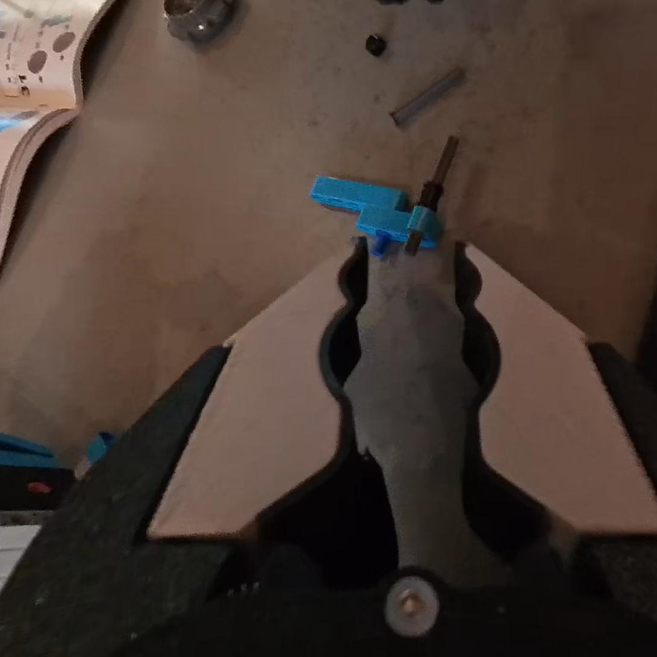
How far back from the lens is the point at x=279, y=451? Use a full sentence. The point at x=279, y=451 has a depth from the camera of 3.0 in.
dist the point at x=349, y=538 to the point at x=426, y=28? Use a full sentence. As the crow flies, the point at x=349, y=538 to the point at x=426, y=28 is 7.4 in.
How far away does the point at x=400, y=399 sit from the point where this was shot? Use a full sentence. The scene depth at the point at x=400, y=399 is 6.1 in.
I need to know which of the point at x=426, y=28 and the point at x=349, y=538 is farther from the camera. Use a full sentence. In this photo, of the point at x=426, y=28 and the point at x=349, y=538, the more distant one is the point at x=426, y=28.
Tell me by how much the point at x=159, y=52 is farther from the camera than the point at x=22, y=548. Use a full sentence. The camera's distance to the point at x=159, y=52 is greater than its distance to the point at x=22, y=548 by 3.7 in.
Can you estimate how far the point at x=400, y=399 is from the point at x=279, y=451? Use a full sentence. The straight-line distance between the point at x=279, y=451 and the point at x=400, y=399 is 3.3 in.
